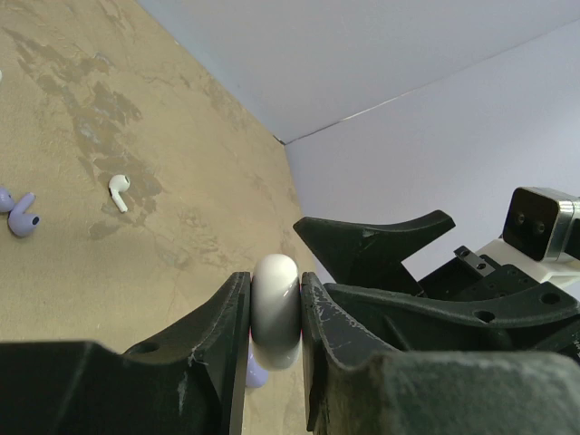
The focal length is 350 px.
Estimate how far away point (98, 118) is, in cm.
32.1
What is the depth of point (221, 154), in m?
0.542
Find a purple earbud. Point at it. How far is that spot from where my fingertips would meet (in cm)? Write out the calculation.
Where the fingertips would meet: pixel (275, 279), depth ≈ 14.8 cm
Purple earbud: pixel (23, 224), depth ≈ 21.6 cm
Ahead = object depth - fingertip depth = 21.6 - 14.8 = 6.8 cm
Right of the fingertips ≈ -16.0 cm
Down from the fingertips ≈ -2.3 cm
Distance = √(ahead² + right² + down²) = √(6.8² + (-16.0)² + (-2.3)²) = 17.5 cm
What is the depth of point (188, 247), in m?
0.385
